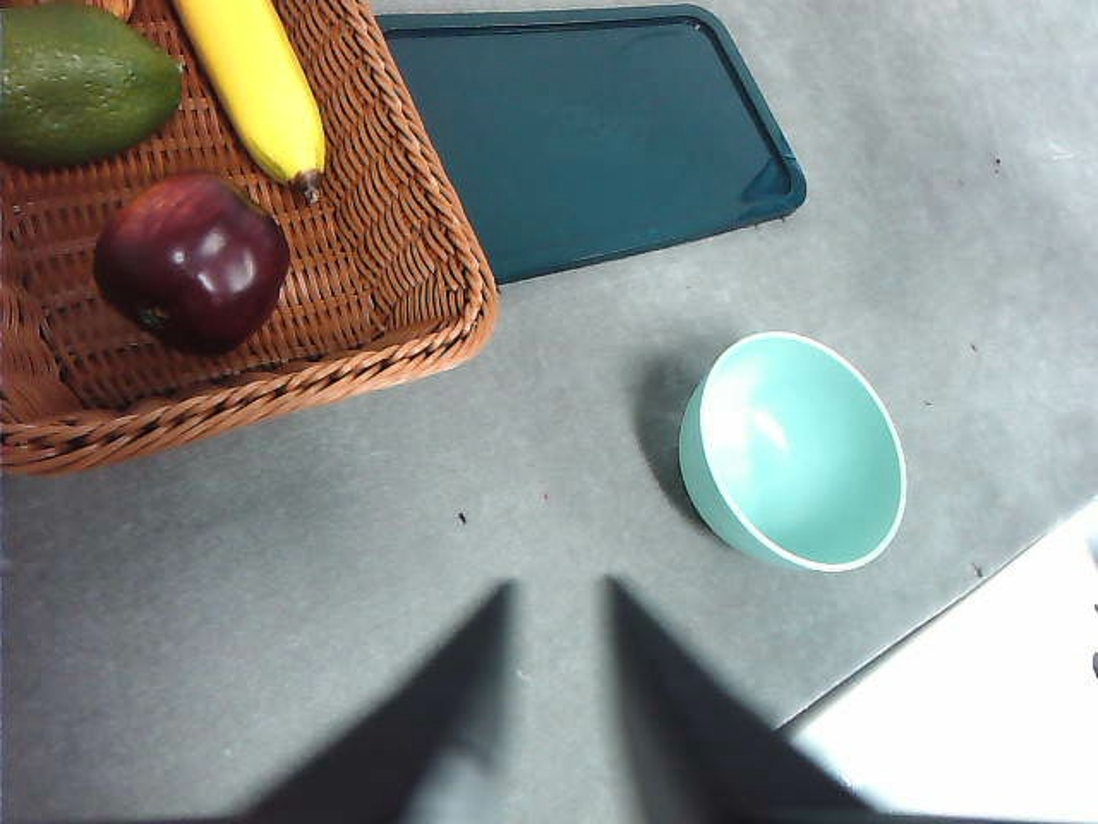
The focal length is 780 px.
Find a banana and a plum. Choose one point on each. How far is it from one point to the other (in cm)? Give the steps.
Banana: pixel (259, 78), depth ≈ 33.0 cm
Plum: pixel (194, 261), depth ≈ 27.5 cm
Offset in the image plane ≈ 8.8 cm
Depth offset = 33.0 - 27.5 = 5.5 cm
Straight-line distance = sqrt(offset in the image plane^2 + depth offset^2) = sqrt(8.8^2 + 5.5^2) = 10.4 cm
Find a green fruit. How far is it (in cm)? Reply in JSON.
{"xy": [78, 83], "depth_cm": 29.0}
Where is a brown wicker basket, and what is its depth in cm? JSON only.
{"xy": [398, 292], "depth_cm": 35.1}
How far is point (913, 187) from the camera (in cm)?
58.0
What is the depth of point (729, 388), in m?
0.43
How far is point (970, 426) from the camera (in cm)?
51.4
